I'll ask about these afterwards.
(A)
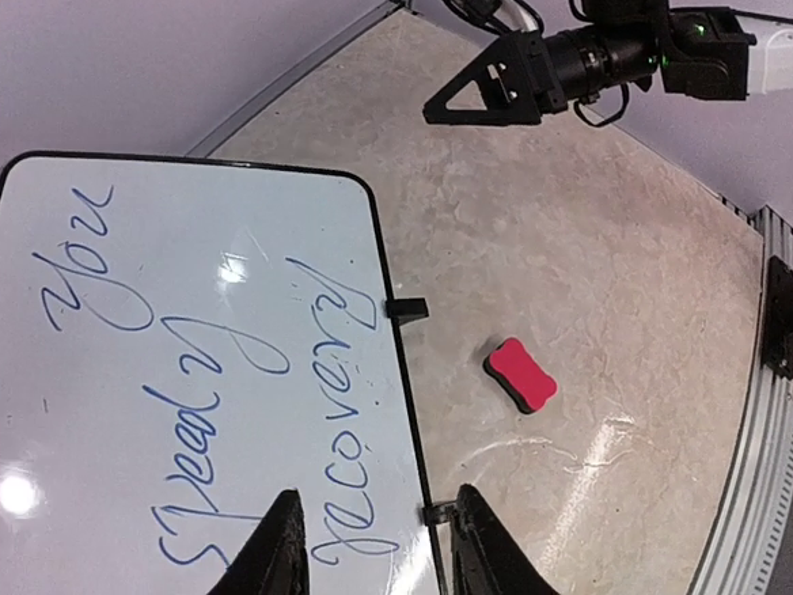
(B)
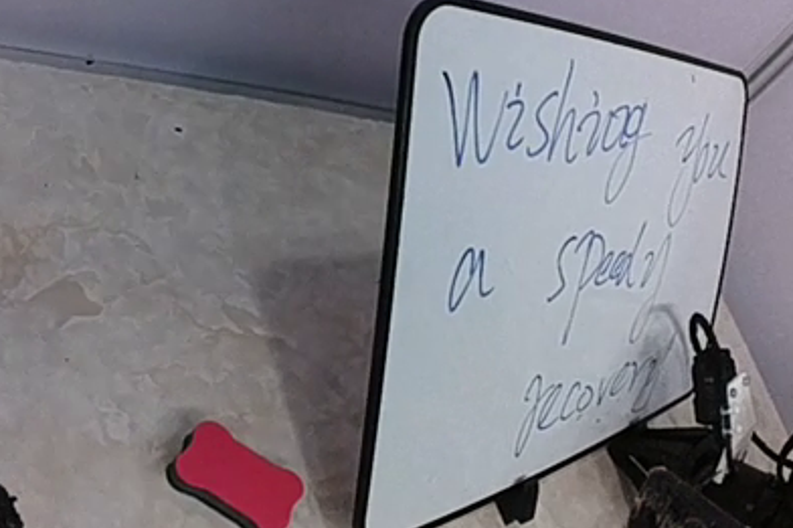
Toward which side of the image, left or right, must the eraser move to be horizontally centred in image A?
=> Left.
